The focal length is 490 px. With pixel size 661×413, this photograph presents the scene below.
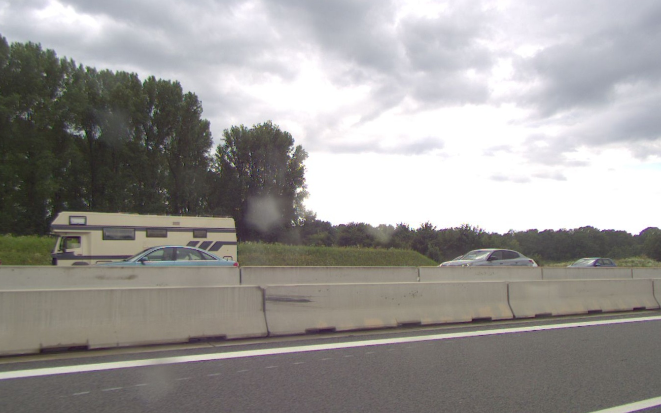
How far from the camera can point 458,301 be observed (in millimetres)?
10356

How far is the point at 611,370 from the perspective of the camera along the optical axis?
6121 mm

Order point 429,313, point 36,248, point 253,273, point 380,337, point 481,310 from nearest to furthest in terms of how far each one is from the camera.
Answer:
point 380,337
point 429,313
point 481,310
point 253,273
point 36,248

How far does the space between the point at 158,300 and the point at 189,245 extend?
1847 centimetres

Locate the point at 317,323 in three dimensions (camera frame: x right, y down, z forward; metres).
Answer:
(-0.23, 1.97, 8.43)

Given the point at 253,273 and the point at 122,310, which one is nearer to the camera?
the point at 122,310

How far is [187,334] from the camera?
23.5 ft

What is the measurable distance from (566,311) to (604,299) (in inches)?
70.7

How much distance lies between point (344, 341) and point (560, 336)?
12.7 feet

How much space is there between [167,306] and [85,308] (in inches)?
45.0

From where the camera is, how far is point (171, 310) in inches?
286

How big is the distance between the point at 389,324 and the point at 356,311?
763mm

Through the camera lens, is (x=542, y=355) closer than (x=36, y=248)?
Yes

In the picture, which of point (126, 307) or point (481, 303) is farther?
point (481, 303)

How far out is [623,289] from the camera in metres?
13.6

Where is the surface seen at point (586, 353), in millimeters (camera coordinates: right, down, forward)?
(3780, 2086, 7215)

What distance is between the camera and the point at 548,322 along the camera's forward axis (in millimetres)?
9995

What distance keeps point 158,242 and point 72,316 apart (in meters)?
18.4

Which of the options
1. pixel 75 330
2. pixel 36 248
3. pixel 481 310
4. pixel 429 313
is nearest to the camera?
pixel 75 330

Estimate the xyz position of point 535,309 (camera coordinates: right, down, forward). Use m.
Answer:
(4.76, 2.32, 11.39)

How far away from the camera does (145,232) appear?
23.9 metres

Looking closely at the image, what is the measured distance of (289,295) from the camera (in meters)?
8.28

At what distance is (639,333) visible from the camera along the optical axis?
9028 millimetres
